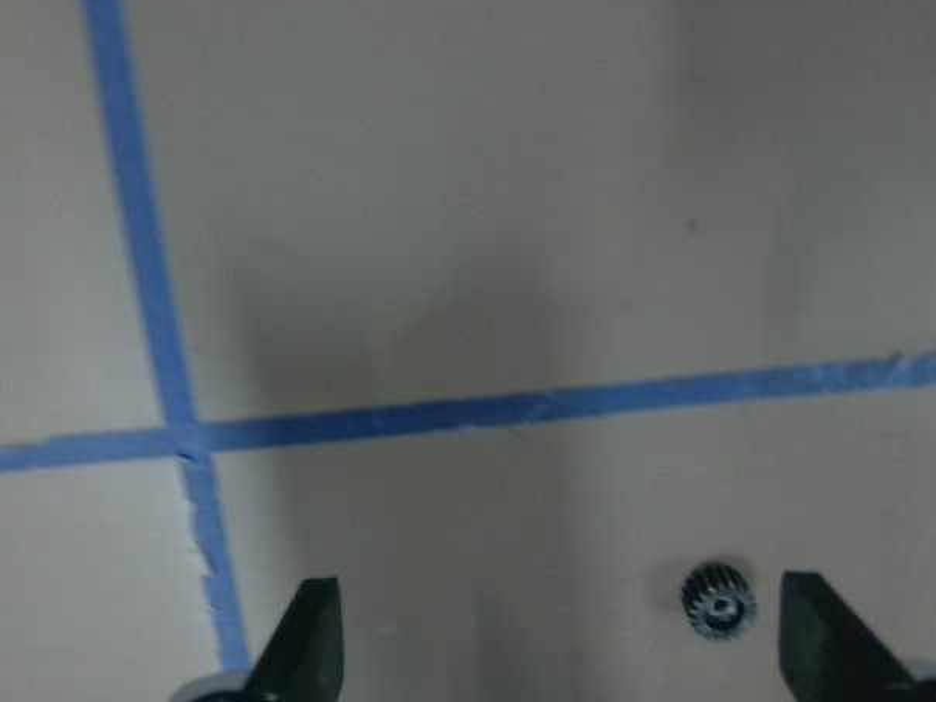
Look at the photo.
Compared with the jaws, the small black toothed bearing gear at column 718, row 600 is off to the right.
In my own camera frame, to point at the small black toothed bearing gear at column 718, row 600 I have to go down.
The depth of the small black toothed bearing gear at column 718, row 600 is 22.2 cm.
